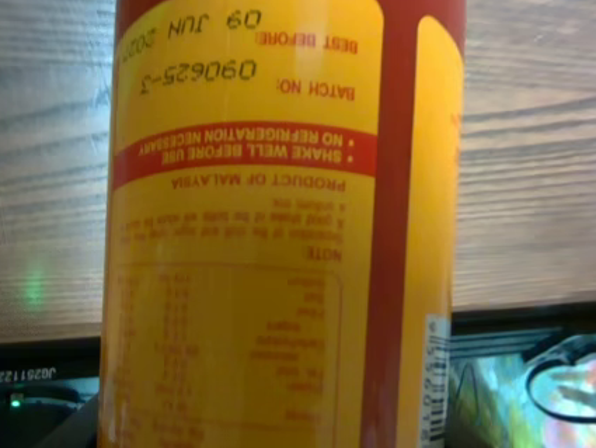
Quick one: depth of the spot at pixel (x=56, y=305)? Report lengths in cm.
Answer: 25.6 centimetres
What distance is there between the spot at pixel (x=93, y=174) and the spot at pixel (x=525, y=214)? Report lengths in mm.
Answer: 225 millimetres
